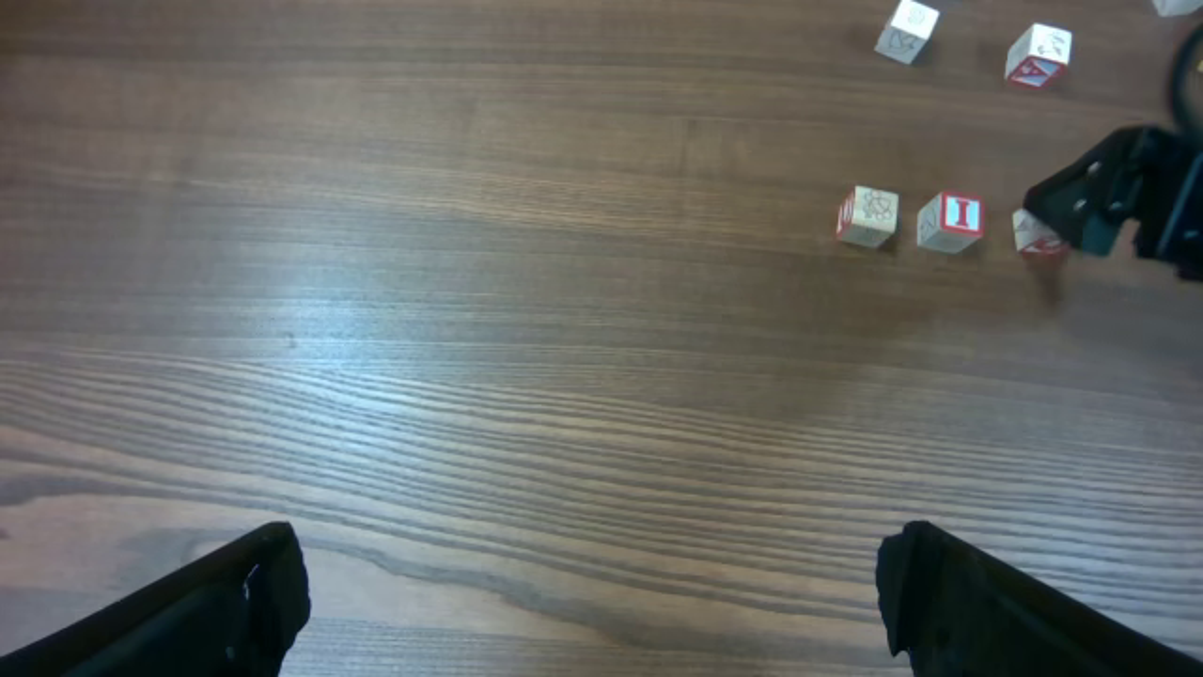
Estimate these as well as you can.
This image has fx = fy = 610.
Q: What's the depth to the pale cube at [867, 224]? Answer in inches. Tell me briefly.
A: The estimated depth of the pale cube at [867, 224] from the camera is 16.1 in.
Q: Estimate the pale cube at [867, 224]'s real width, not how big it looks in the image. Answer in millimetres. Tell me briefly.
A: The pale cube at [867, 224] has a width of 35 mm.
